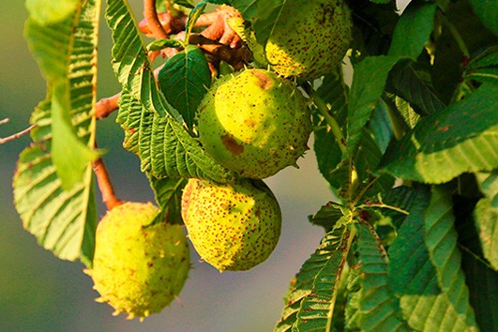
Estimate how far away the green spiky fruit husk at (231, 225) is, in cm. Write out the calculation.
Edges: (181, 217), (281, 217)
Physical span: about 4.2 cm
Span in pixels = 281 - 181 = 100 px
Focal length: about 3700 px
Distance = focal length * physical span / span in pixels = 3700 * 4.2 / 100 = 155.4 cm
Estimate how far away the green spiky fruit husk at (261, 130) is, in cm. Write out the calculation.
Edges: (196, 123), (312, 123)
Physical span: about 4.7 cm
Span in pixels = 312 - 196 = 116 px
Distance = focal length * physical span / span in pixels = 3700 * 4.7 / 116 = 149.9 cm
